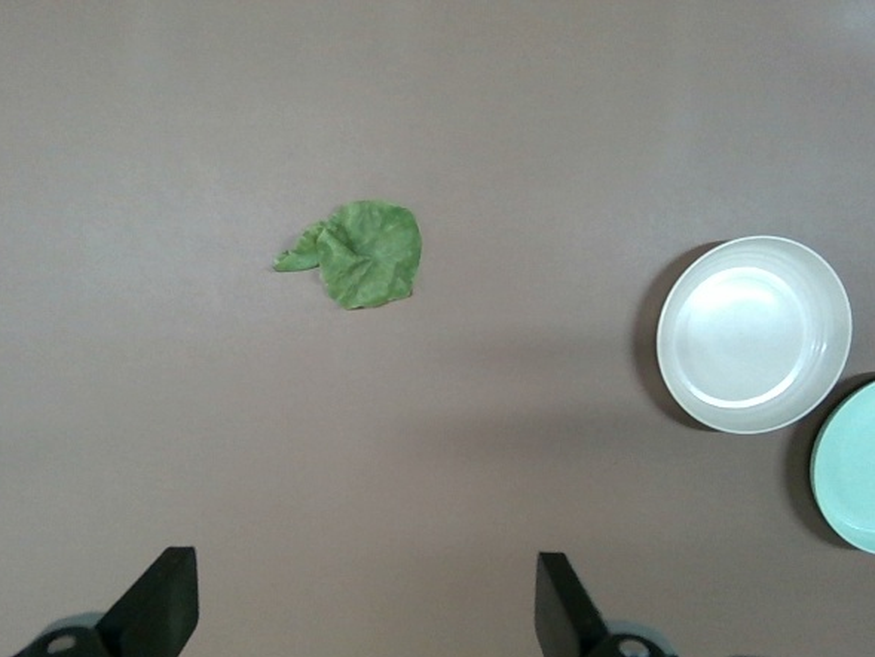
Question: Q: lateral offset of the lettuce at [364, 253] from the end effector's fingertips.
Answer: 1.1 inches to the left

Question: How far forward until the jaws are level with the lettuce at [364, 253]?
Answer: 16.1 inches

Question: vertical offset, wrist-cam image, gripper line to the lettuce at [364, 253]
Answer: 5.2 inches up

